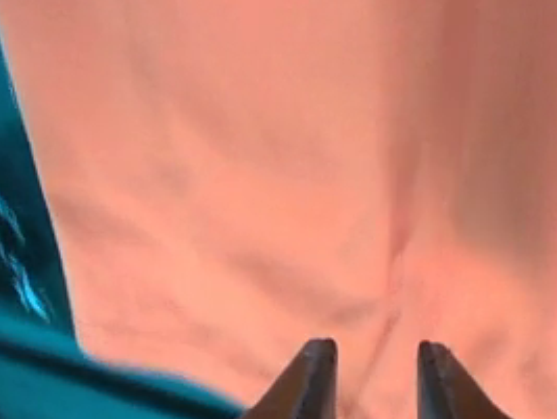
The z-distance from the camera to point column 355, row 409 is twenty-four centimetres.
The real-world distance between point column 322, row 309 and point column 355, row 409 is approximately four centimetres.
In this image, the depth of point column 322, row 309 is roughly twenty-three centimetres.
